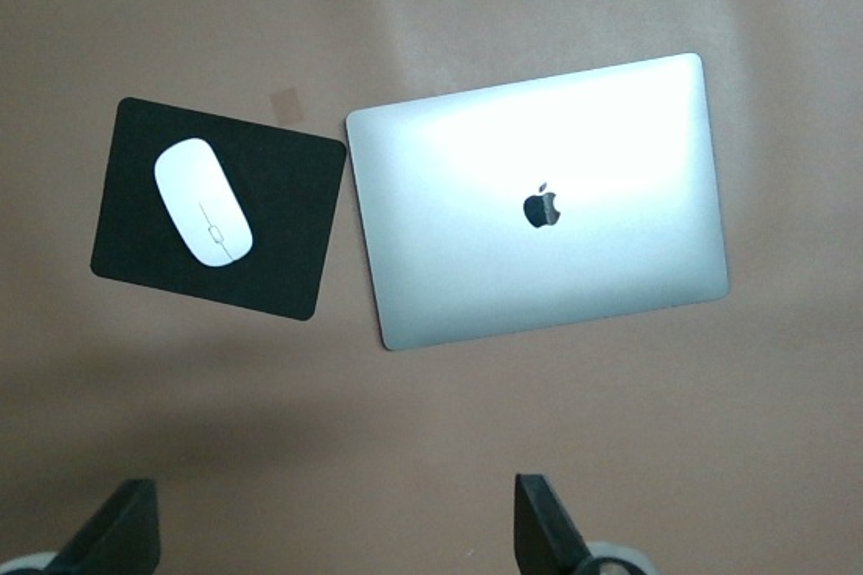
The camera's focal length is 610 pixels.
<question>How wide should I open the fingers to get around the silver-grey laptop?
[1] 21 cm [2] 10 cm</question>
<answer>1</answer>
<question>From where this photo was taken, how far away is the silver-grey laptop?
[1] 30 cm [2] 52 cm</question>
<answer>2</answer>
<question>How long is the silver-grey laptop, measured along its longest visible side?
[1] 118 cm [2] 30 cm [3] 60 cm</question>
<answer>2</answer>
